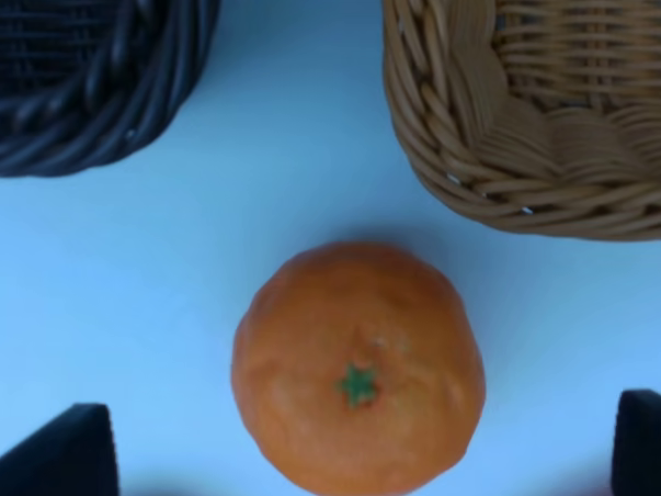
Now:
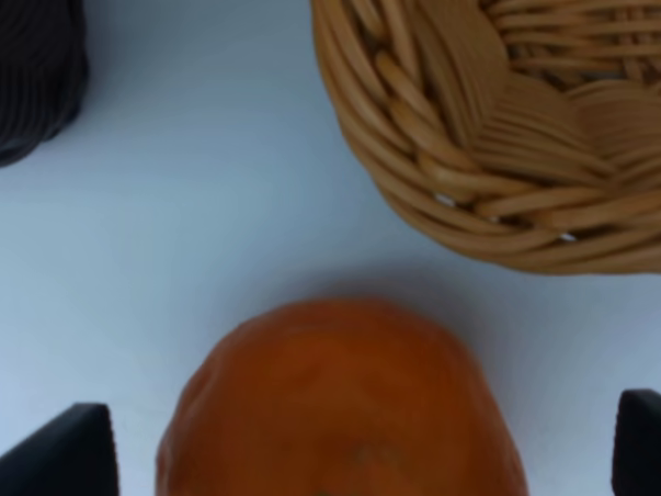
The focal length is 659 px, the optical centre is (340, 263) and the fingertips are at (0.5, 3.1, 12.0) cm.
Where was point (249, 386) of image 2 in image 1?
[304, 290]
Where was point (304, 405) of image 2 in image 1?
[342, 305]
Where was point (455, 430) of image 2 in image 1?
[441, 333]
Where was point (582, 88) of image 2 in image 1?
[558, 111]
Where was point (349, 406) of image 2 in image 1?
[372, 309]
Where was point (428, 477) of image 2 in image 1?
[418, 358]
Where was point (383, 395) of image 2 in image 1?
[396, 305]
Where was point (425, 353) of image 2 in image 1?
[429, 283]
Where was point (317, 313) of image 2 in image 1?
[356, 249]
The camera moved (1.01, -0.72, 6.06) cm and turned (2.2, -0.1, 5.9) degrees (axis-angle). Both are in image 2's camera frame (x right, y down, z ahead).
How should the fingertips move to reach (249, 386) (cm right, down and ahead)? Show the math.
Same point in image 1: (304, 290)
Lens distortion: small
Corrected for the turn = (304, 290) rotated by (-2.2, 0.1, -5.9) degrees = (309, 319)
Parallax in y = 319 - 386 = -67 px
Pixels from centre = 319 - 263 = 56 px
Depth = (focal length · move down - pixels from centre · move ahead) / parallax = (659 · (-0.72) - 56 · 6.06) / (-67) = (-474.48 - 339.36) / (-67) = -813.84 / (-67) = 12.1 cm
Right of the camera = (x - centre x) · depth / focal length = (249 - 340) · 12.1 / 659 = -1.7 cm
Down from the camera = (y - centre y) · depth / focal length = (386 - 263) · 12.1 / 659 = 2.3 cm
Offset = (right, down, depth) - fingertips = (-1.7, 2.3, 12.1) - (0.5, 3.1, 12.0) = (-2.2, -0.8, 0.1) cm
Would the fingertips close on that exact spot? maybe
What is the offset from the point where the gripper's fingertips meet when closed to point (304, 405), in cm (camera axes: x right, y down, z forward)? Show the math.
Same point in image 1: (342, 305)
Lens distortion: small
Corrected for the turn = (342, 305) rotated by (-2.2, 0.1, -5.9) degrees = (349, 330)
Parallax in y = 330 - 405 = -75 px
Pixels from centre = 330 - 263 = 67 px
Depth = (focal length · move down - pixels from centre · move ahead) / parallax = (659 · (-0.72) - 67 · 6.06) / (-75) = (-474.48 - 406.02) / (-75) = -880.5 / (-75) = 11.7 cm
Right of the camera = (x - centre x) · depth / focal length = (304 - 340) · 11.7 / 659 = -0.6 cm
Down from the camera = (y - centre y) · depth / focal length = (405 - 263) · 11.7 / 659 = 2.5 cm
Offset = (right, down, depth) - fingertips = (-0.6, 2.5, 11.7) - (0.5, 3.1, 12.0) = (-1.1, -0.6, -0.3) cm
Would the fingertips close on that exact spot? yes
